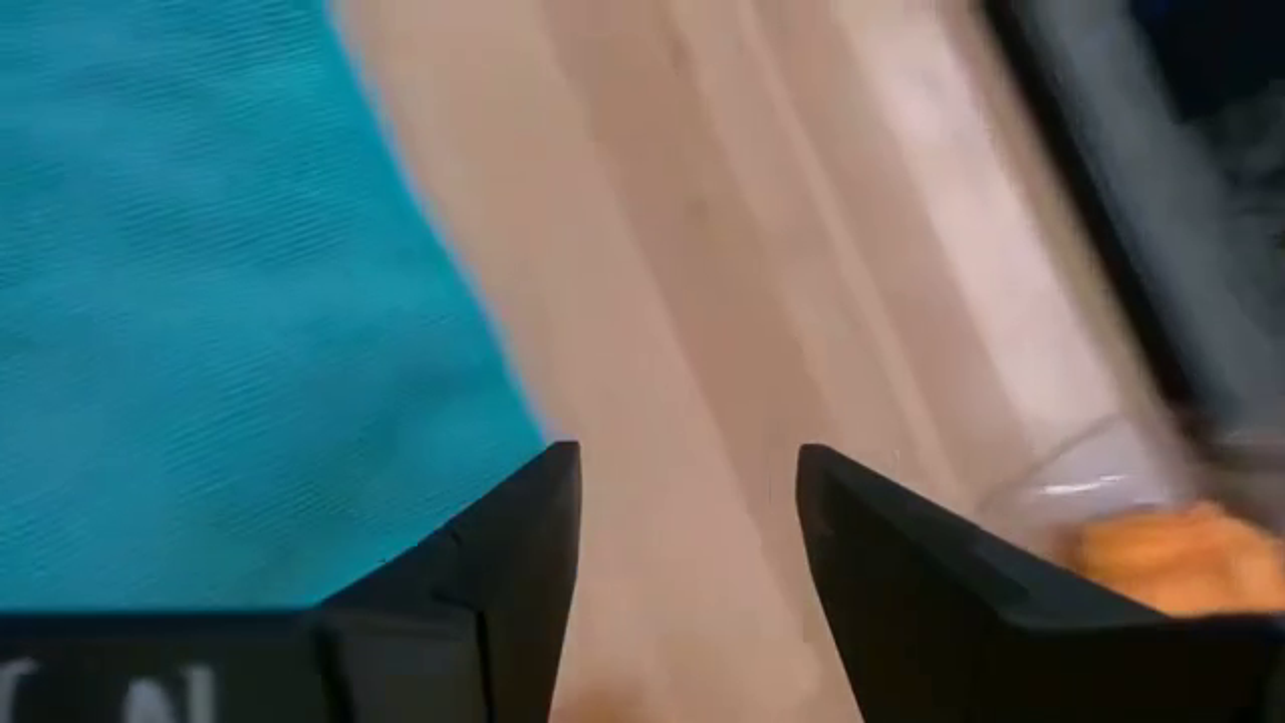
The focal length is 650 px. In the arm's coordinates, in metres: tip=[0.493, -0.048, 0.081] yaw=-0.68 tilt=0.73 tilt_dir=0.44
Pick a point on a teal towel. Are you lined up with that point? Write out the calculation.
Teal towel: pixel (266, 412)
Where the gripper would land, going straight down: (570, 506)
Gap right in the image ≈ -0.080 m
Gap up in the image ≈ 0.020 m
Image right, in the arm's axes = (cos(yaw), sin(yaw)) = (cos(-0.68), sin(-0.68)) = (0.778, -0.629)
Image up, in the arm's axes = (-sin(yaw), cos(yaw)) = (0.629, 0.778)
Move = gap right × image right + gap up × image up = -0.080 × (0.778, -0.629) + 0.020 × (0.629, 0.778) = (-0.050, 0.066) m
Goal = tip + move = (0.493, -0.048) + (-0.050, 0.066) = (0.443, 0.018) m
Distance to move = √((-0.050)² + 0.066²) = 0.083 m
Lined up (within 0.02 m)? 0.083 ≥ 0.02, so no
